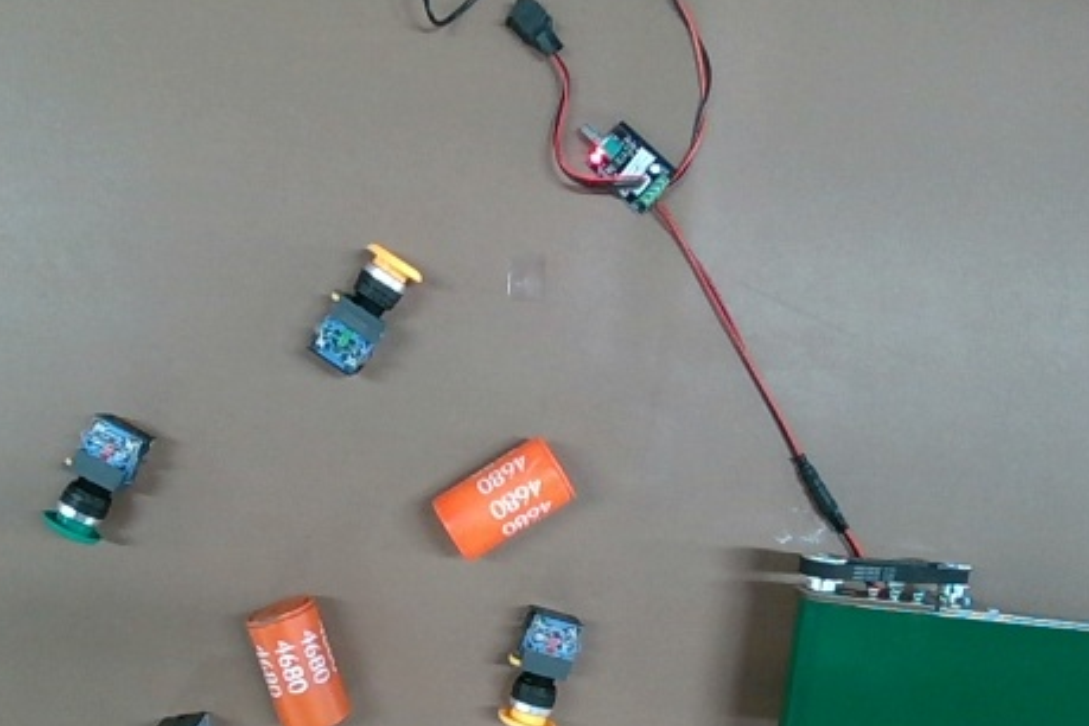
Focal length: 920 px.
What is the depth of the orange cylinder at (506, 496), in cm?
56.9
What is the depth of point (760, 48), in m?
0.584
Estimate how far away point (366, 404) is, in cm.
60.1
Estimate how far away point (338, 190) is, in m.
0.584
